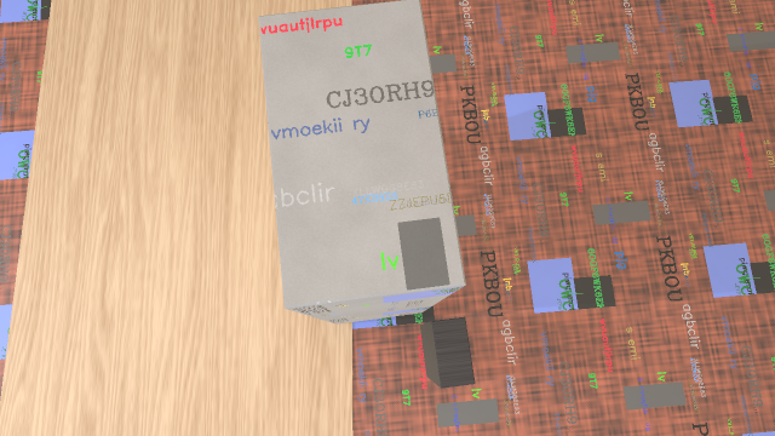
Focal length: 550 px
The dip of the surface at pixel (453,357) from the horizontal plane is 0°.
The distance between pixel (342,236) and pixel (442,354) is 6 inches.
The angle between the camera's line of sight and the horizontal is 78°.
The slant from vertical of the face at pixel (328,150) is 90°.
